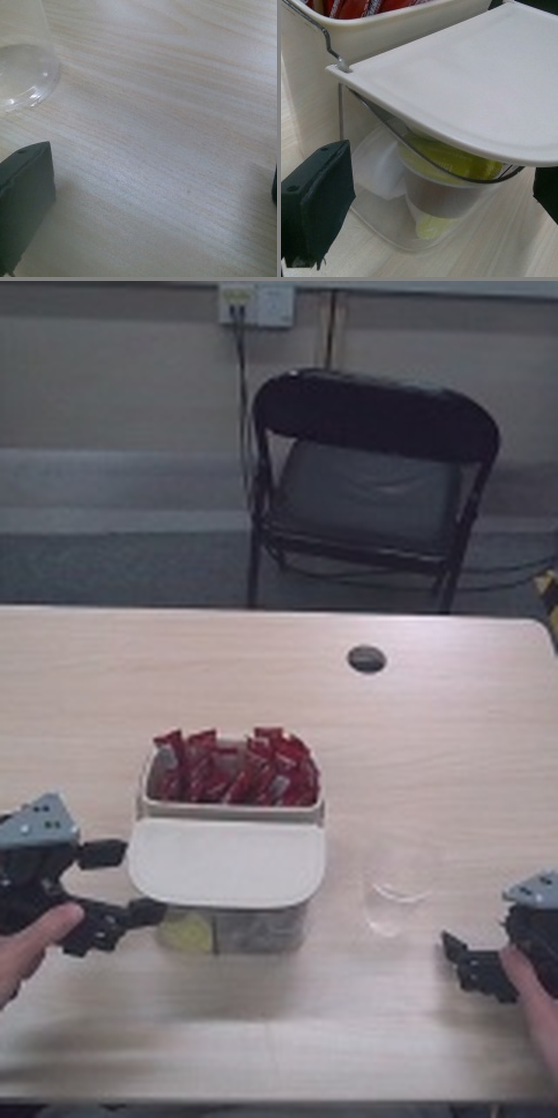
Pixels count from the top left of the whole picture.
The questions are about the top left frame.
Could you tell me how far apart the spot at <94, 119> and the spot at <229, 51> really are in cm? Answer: 8.3 centimeters
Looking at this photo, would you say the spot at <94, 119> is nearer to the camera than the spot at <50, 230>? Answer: no
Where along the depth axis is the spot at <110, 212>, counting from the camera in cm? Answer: 9.7 centimeters
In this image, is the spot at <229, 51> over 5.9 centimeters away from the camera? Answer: yes
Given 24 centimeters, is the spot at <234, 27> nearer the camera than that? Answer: yes
